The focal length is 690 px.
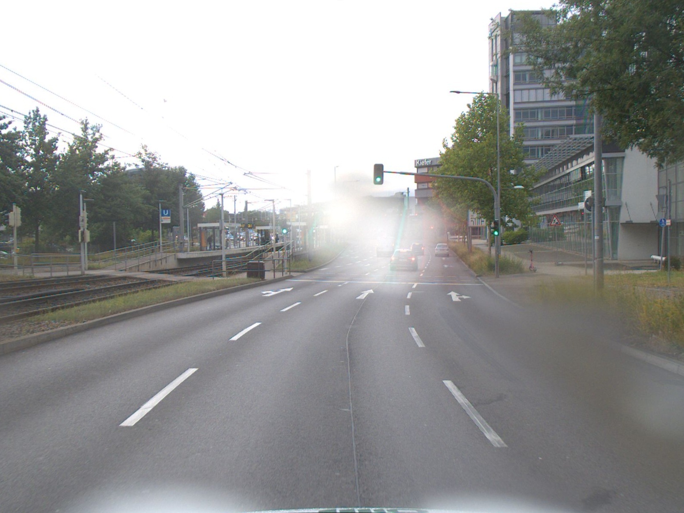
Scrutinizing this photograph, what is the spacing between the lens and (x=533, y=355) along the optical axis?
10799 millimetres

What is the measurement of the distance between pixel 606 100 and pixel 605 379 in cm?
559

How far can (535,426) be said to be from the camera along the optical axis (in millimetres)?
6394

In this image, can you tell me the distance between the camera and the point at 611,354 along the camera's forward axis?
1095cm

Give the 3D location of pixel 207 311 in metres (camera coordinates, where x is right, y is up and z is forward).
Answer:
(-3.42, -1.33, 17.52)

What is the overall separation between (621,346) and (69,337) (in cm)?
943

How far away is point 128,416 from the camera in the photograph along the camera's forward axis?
6.41 m

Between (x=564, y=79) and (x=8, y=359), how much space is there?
10.1 metres

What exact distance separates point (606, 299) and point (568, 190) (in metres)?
59.2

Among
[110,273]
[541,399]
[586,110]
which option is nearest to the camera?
[541,399]

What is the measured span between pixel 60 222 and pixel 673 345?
68.6m

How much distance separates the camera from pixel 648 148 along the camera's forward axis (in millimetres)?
10781

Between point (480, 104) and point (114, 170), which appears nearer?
point (480, 104)

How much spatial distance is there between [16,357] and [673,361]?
925cm

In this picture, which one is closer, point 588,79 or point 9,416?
point 9,416

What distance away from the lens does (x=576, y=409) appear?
23.3 ft

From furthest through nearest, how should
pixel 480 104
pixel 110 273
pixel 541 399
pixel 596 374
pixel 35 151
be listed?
1. pixel 35 151
2. pixel 480 104
3. pixel 110 273
4. pixel 596 374
5. pixel 541 399

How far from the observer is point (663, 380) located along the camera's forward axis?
29.4 feet

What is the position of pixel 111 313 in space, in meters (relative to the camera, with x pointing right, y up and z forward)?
(-5.05, -1.19, 15.10)

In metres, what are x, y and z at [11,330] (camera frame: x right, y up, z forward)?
(-5.96, -1.26, 12.42)

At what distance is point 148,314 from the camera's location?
16.3m

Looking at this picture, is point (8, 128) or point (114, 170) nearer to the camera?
point (8, 128)

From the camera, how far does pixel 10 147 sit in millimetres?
51268
